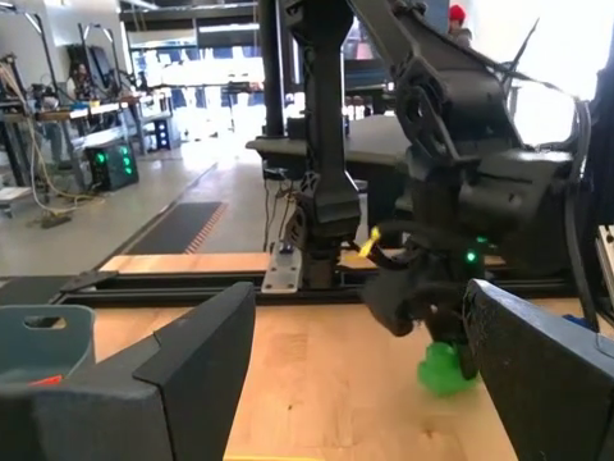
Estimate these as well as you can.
Operator: Which is the more distant of the spot at pixel column 149, row 343 and the spot at pixel column 216, row 81?
Robot: spot at pixel column 216, row 81
Operator: Depth check: which is nearer the camera, the spot at pixel column 599, row 365 or the spot at pixel column 26, row 252?
Robot: spot at pixel column 599, row 365
Operator: Tell me whether the spot at pixel column 150, row 132 is closer to the camera than the spot at pixel column 137, row 205.
Robot: No.
Operator: is the spot at pixel column 99, row 254 further away than 1 m from cam
Robot: Yes.
